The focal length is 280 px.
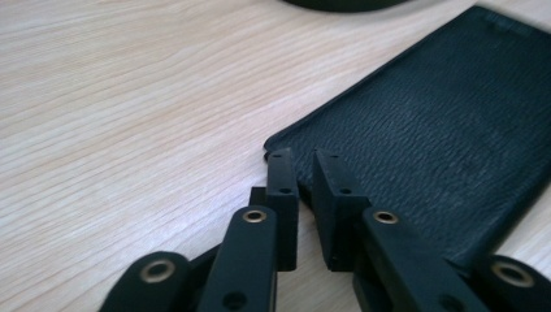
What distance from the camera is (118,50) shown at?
0.19 m

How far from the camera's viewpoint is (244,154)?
145 mm

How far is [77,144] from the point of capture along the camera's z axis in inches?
5.87

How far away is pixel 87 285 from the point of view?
11.0 cm

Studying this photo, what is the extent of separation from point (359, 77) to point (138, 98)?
13.6 centimetres

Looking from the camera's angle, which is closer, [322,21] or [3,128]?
[3,128]

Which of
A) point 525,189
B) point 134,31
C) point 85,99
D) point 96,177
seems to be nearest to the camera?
point 525,189

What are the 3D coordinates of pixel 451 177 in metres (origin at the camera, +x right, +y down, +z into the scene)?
(0.073, 0.009, 0.116)

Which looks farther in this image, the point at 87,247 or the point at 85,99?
the point at 85,99

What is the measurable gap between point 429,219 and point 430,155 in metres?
0.04

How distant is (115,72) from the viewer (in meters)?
0.18

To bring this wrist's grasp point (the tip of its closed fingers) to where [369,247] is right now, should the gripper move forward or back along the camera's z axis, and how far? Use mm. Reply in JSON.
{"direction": "back", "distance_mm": 47}

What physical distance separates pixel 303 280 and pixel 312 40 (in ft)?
0.52

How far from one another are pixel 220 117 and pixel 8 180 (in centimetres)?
10.7

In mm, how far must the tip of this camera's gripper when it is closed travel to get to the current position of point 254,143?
43

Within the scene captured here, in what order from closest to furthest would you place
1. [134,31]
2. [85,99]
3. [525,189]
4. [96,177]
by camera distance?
[525,189] → [96,177] → [85,99] → [134,31]

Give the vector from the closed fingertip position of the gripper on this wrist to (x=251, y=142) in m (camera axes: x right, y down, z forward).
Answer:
(-0.022, -0.015, 0.036)

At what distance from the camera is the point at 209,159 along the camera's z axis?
0.471 feet

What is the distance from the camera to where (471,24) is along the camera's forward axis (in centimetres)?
19.8

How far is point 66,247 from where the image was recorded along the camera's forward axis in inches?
4.66

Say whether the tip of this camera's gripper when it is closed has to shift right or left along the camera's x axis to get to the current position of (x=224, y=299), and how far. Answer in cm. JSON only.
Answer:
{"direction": "left", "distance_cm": 1.8}

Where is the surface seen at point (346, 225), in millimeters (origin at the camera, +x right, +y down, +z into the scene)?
(20, 19, 79)

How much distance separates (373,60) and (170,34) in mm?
144

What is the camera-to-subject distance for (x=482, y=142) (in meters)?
0.13

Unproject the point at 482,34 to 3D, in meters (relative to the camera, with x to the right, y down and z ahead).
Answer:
(0.141, -0.083, 0.191)

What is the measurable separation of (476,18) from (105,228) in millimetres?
267

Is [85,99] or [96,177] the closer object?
[96,177]
